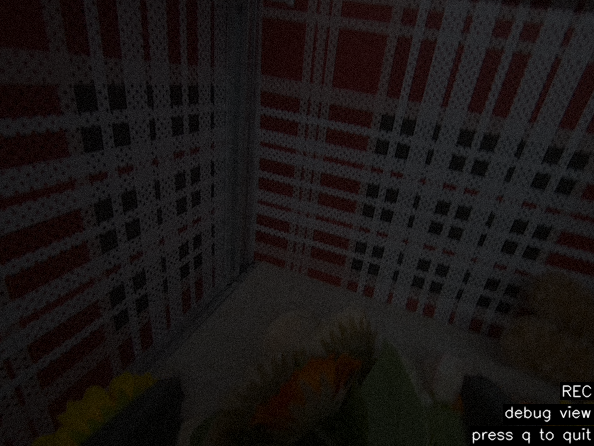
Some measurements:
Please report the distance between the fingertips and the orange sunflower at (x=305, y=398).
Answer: 171 millimeters.
